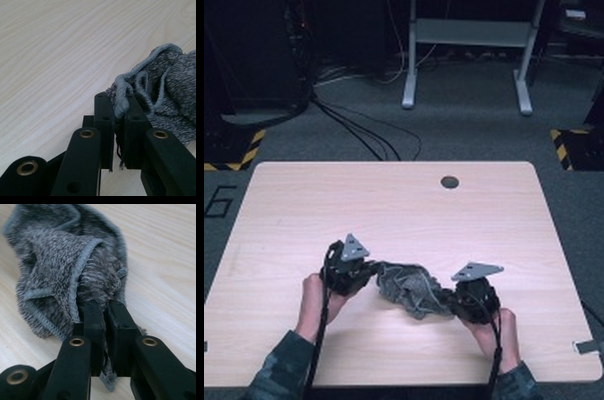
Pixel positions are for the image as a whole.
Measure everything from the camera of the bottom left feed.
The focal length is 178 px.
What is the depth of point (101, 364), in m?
0.078
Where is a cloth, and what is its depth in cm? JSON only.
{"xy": [65, 265], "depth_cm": 9.5}
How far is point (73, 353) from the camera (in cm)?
6.3
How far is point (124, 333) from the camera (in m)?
0.075
